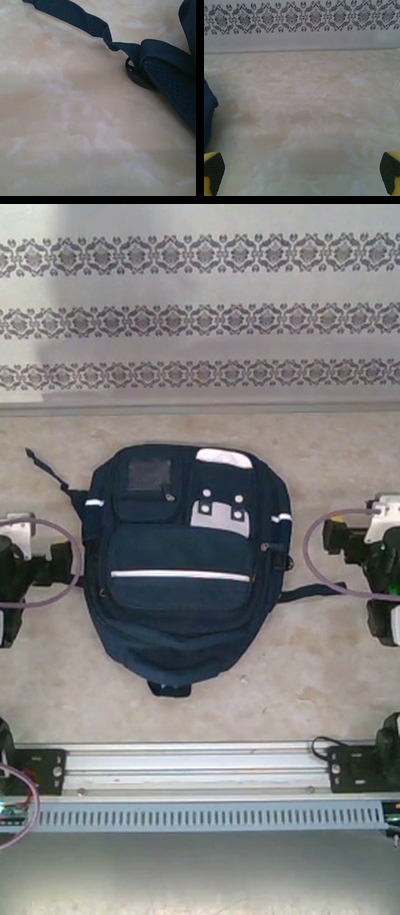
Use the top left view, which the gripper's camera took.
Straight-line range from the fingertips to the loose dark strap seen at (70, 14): 20 centimetres.
